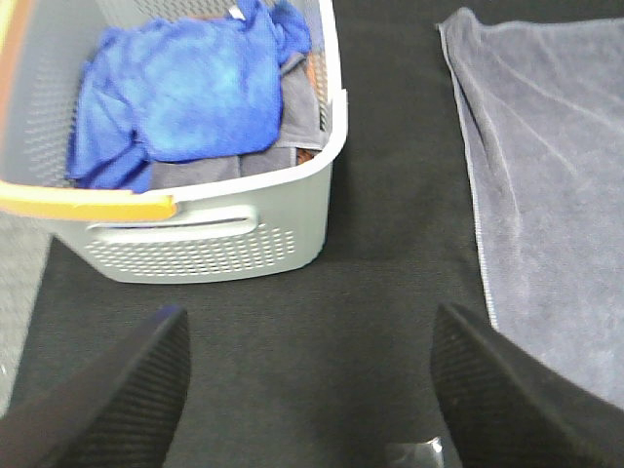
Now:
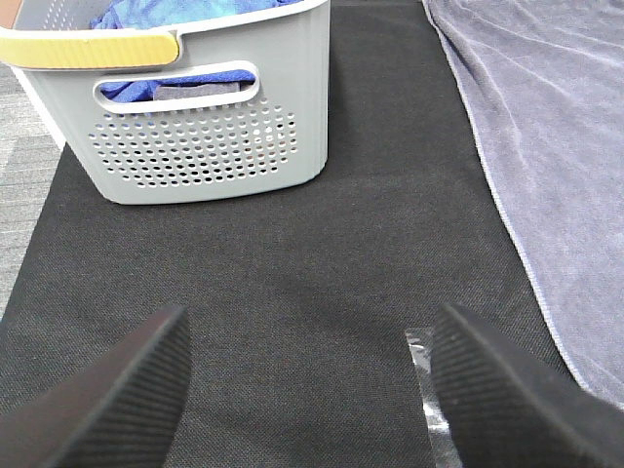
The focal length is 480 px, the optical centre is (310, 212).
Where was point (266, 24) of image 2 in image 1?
[266, 187]
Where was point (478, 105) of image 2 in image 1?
[483, 180]
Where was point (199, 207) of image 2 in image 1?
[196, 287]
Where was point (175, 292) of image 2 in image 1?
hidden
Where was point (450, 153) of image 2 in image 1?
[449, 239]
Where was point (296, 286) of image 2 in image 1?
[287, 388]
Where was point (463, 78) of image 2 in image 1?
[472, 141]
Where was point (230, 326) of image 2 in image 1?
[223, 429]
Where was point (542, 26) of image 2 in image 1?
[563, 76]
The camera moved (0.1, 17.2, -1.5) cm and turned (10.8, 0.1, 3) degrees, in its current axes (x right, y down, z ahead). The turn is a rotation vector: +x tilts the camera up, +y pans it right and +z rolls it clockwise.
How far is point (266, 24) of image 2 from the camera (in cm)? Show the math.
In image 1: (266, 187)
Lens distortion: small
With the camera's turn undone = (266, 187) rotated by (-10.8, -0.1, -3) degrees = (266, 280)
Parallax in y = 280 − 24 = 256 px
Pixels from centre = 280 − 212 = 68 px
Depth = (focal length × move down − pixels from centre × move ahead) / parallax = (480 × 17.2 − 68 × (-1.5)) / 256 = (8256 − (-102)) / 256 = 8358 / 256 = 32.6 cm
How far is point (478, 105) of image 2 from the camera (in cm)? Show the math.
In image 1: (483, 180)
Lens distortion: small
With the camera's turn undone = (483, 180) rotated by (-10.8, -0.1, -3) degrees = (483, 262)
Parallax in y = 262 − 105 = 157 px
Pixels from centre = 262 − 212 = 50 px
Depth = (focal length × move down − pixels from centre × move ahead) / parallax = (480 × 17.2 − 50 × (-1.5)) / 157 = (8256 − (-75)) / 157 = 8331 / 157 = 53.1 cm
